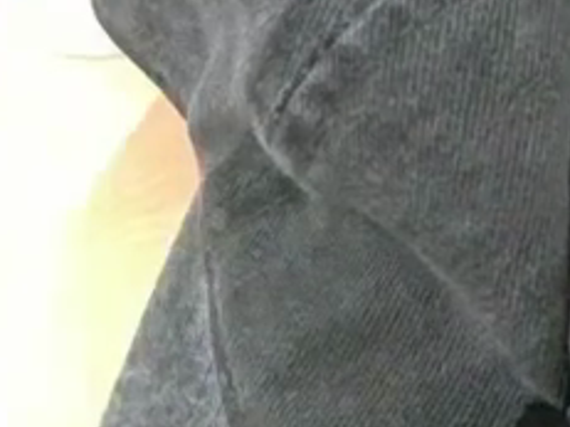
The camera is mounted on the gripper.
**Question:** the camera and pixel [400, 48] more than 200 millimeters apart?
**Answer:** Nope

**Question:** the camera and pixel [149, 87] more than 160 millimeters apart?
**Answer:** Yep

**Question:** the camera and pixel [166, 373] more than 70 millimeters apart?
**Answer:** Yep

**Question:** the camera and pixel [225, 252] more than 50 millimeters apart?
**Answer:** Yep

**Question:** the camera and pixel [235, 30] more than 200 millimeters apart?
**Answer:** Nope

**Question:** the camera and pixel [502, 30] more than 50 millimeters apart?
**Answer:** Yep

